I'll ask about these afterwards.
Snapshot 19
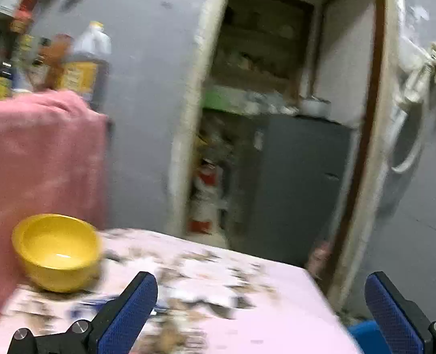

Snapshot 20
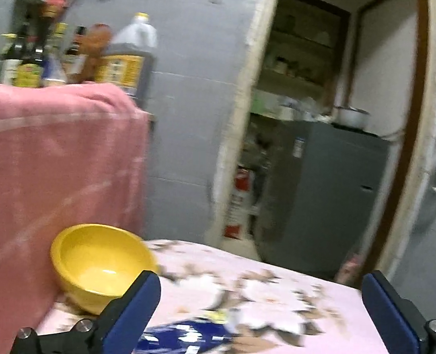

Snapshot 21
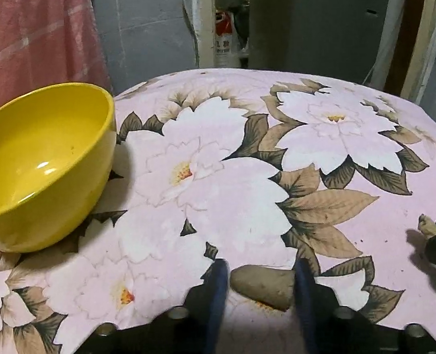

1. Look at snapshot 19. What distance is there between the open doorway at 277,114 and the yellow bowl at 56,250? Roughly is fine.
1.00 metres.
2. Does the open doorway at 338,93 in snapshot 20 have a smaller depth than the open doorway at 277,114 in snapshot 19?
No.
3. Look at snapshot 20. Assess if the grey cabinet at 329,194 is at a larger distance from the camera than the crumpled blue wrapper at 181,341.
Yes.
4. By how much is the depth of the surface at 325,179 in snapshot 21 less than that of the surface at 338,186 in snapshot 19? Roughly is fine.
1.05 metres.
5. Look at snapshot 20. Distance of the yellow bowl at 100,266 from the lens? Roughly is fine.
0.31 metres.
